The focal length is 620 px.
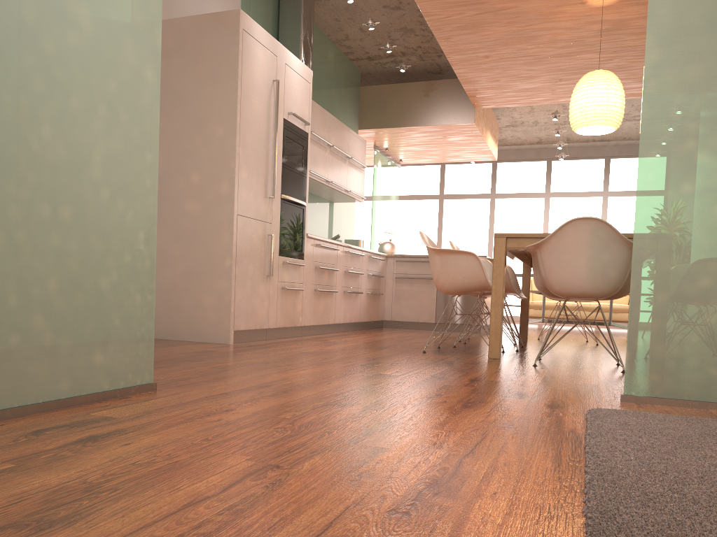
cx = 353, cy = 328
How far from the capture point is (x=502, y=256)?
3955 millimetres

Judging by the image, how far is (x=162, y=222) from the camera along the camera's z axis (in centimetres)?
445

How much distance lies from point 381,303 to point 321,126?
2200 millimetres

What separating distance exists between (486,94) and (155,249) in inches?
238

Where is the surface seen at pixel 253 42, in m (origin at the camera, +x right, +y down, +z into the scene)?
(-0.71, -2.02, 4.35)

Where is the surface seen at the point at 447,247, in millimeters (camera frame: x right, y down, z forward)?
(1870, -1620, 12412)

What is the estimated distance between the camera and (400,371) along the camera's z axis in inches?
122

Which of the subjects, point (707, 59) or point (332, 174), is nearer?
point (707, 59)

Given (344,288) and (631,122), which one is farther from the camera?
(631,122)

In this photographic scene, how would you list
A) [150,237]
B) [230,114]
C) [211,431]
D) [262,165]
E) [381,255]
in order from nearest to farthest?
[211,431], [150,237], [230,114], [262,165], [381,255]

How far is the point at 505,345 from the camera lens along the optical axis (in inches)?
208

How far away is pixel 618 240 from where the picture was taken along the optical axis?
345cm

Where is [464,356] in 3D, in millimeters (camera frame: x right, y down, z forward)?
(735, 185, 4111)

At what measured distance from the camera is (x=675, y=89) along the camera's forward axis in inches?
90.8

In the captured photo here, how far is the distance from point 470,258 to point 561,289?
696 millimetres

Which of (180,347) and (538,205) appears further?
(538,205)

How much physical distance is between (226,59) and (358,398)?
303 cm

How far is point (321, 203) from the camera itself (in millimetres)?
7320

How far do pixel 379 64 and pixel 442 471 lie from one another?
25.3 ft

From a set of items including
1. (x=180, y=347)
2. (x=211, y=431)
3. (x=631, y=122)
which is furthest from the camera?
(x=631, y=122)

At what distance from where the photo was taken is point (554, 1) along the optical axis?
194 inches

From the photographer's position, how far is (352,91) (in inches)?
318

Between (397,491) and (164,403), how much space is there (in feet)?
3.50
